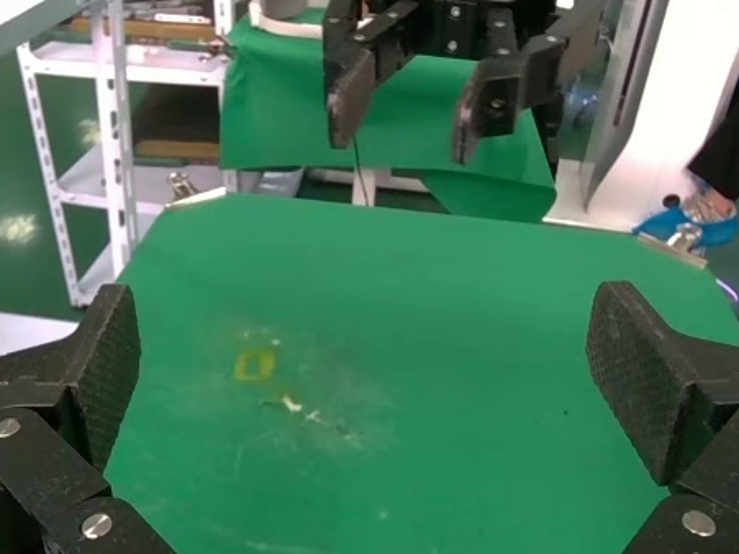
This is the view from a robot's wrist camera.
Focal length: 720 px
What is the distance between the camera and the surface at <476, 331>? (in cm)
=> Depth: 65.9 cm.
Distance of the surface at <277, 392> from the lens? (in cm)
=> It's 57.0 cm away.
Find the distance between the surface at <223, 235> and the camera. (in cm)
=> About 74.9 cm from the camera.
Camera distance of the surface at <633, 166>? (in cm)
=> It's roughly 194.9 cm from the lens.
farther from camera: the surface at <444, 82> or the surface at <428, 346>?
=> The surface at <444, 82> sits farther back.
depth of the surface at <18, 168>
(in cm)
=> It's about 241.4 cm away.
